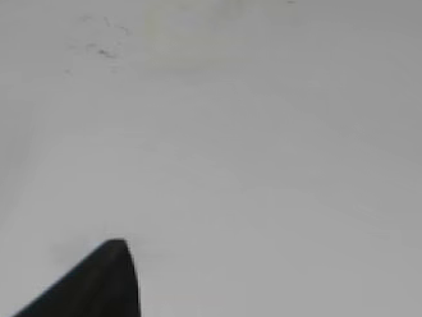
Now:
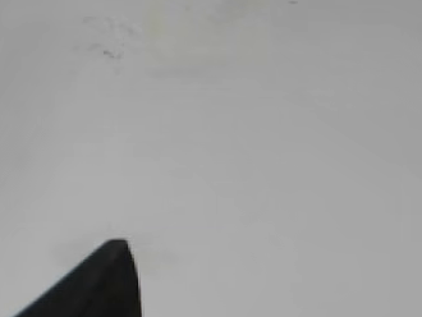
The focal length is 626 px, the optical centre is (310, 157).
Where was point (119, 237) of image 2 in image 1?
[117, 237]
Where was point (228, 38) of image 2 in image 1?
[225, 39]
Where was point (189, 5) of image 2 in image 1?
[187, 6]
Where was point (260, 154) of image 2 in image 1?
[257, 154]
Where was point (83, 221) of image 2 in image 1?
[79, 221]
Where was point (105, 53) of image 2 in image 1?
[102, 52]
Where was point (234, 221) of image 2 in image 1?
[231, 222]
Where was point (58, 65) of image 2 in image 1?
[54, 65]
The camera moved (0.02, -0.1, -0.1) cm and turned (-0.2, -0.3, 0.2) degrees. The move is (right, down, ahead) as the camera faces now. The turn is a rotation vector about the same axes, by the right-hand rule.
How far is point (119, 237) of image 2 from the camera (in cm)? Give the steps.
Match in image 1: (117, 237)
Lens distortion: small
Without the rotation = (117, 237) rotated by (0.2, 0.3, -0.2) degrees = (121, 235)
Shift in x = 121 - 119 = 2 px, too small to triangulate
Depth: about 34.8 cm
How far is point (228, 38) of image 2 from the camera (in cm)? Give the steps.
Match in image 1: (225, 39)
Lens distortion: small
Without the rotation = (225, 39) rotated by (0.2, 0.3, -0.2) degrees = (228, 37)
Shift in y = 37 - 38 = -1 px, too small to triangulate
Depth: about 45.5 cm
